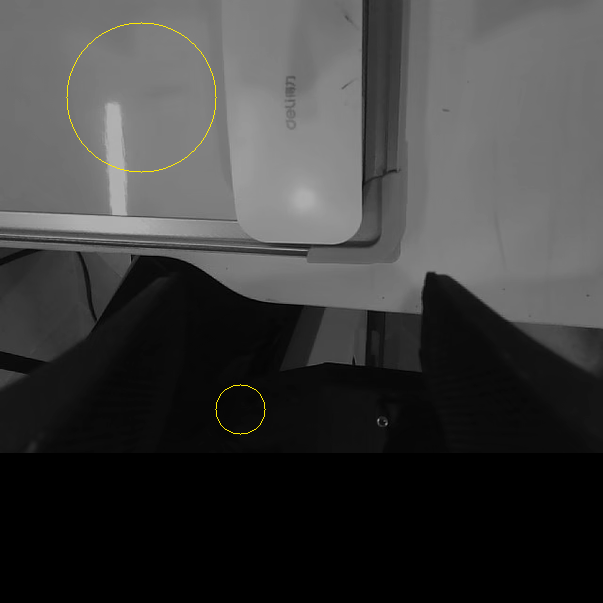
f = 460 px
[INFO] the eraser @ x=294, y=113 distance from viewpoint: 20.3 cm
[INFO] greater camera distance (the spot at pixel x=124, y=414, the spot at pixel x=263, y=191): the spot at pixel x=263, y=191
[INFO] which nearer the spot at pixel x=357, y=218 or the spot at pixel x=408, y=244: the spot at pixel x=357, y=218
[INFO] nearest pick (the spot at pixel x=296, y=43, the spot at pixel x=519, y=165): the spot at pixel x=296, y=43
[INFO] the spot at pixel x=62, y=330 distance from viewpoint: 136.6 cm
